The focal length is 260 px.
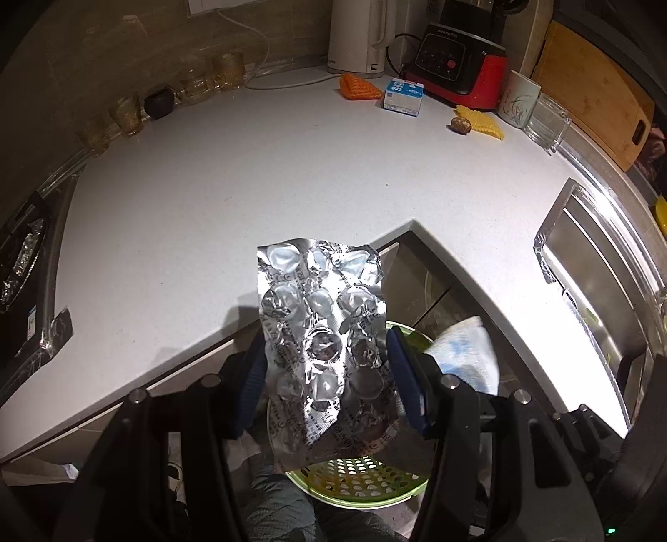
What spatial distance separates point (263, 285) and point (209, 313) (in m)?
0.097

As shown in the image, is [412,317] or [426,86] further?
[426,86]

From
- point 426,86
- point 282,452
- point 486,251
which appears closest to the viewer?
point 282,452

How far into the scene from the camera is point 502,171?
30.8 cm

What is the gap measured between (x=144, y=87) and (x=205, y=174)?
0.407 m

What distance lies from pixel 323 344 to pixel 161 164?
36.0 cm

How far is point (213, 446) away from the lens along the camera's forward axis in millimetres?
48

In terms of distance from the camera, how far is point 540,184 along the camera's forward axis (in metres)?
0.307

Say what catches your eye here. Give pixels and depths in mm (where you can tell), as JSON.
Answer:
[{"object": "desk", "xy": [199, 201], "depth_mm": 252}, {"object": "green basket", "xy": [354, 478]}, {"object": "white kettle", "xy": [357, 37]}, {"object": "shiny metal sink", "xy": [603, 283]}, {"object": "glass", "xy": [546, 123]}, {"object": "crinkly silver pill sheet", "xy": [322, 329], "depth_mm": 121}]

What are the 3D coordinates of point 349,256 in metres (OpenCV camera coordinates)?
(0.011, -0.008, 0.140)

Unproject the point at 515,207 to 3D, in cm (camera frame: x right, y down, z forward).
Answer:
(24.6, -8.4, 26.7)

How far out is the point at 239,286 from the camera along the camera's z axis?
200 millimetres

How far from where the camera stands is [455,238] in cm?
23.2

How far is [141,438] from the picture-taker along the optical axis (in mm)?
46

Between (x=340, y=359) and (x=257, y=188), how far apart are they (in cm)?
21.3

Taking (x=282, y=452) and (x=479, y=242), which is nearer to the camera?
(x=282, y=452)

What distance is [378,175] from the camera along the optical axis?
27.6 centimetres

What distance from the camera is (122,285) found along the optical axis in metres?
0.195
